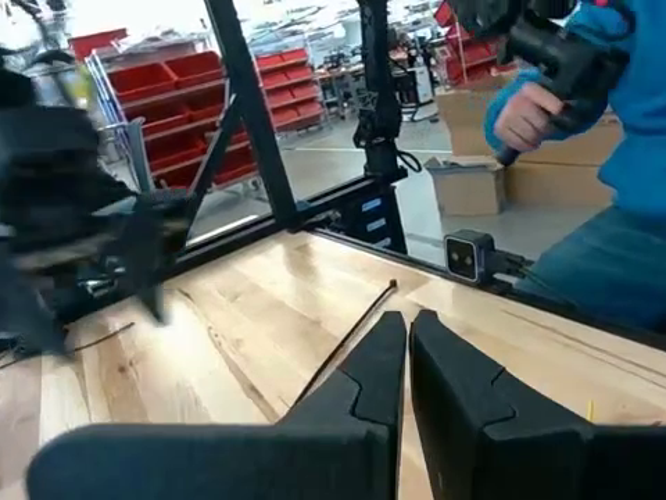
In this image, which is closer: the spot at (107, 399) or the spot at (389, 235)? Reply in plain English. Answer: Looking at the spot at (107, 399) and the spot at (389, 235), what sits nearer the lens is the spot at (107, 399).
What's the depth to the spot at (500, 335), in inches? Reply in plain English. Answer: The distance between the lens and the spot at (500, 335) is 14.6 inches.
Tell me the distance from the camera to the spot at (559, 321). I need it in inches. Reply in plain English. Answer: In camera coordinates, the spot at (559, 321) has a depth of 14.3 inches.
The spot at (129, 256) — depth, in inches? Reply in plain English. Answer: Seen from the camera, the spot at (129, 256) lies at a depth of 12.2 inches.
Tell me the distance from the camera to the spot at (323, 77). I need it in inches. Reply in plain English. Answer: Measured from the camera, the spot at (323, 77) is 164.8 inches away.
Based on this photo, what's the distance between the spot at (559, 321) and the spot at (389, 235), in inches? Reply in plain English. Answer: The 3D distance between the spot at (559, 321) and the spot at (389, 235) comes to 21.5 inches.
